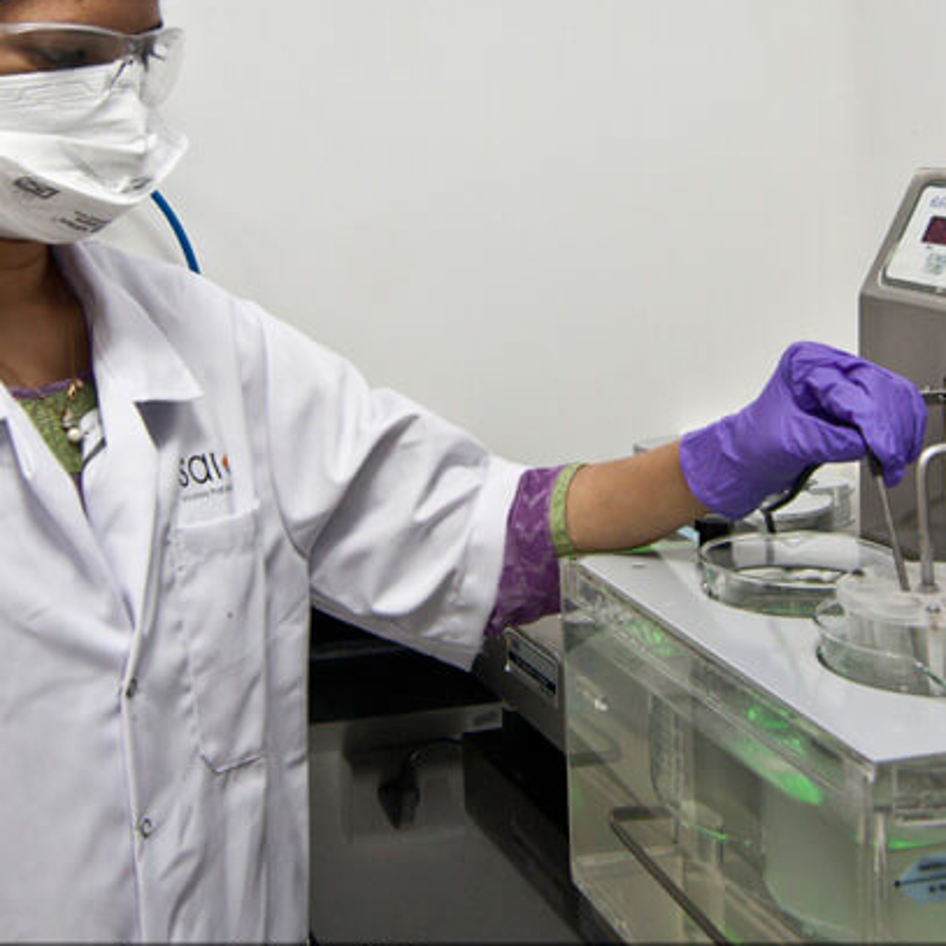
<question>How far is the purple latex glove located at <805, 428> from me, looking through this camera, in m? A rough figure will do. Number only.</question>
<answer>1.24</answer>
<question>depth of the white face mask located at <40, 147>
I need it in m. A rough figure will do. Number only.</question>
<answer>1.17</answer>
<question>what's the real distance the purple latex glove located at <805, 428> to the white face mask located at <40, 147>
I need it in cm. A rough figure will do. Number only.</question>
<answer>45</answer>
